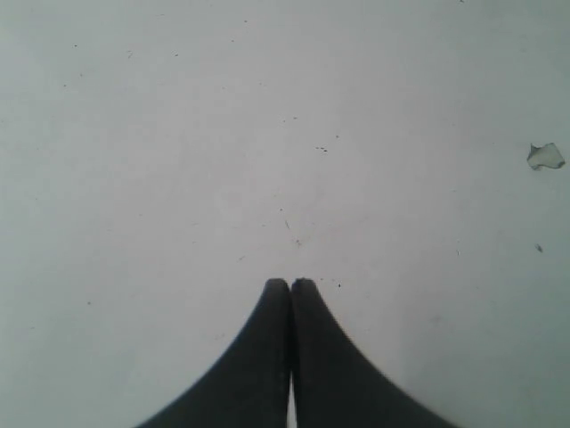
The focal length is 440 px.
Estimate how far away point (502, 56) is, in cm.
32.1
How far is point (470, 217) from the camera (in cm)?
26.8
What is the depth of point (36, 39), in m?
0.518
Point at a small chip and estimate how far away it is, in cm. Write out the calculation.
Position in the image: (545, 157)
Endpoints: (544, 145), (546, 168)
Apparent span = √((546 - 544)² + (168 - 145)²) = 23 px
Real span ≈ 1.5 cm
Depth = focal length × real span / apparent span = 440 × 1.5 / 23 = 28.7 cm
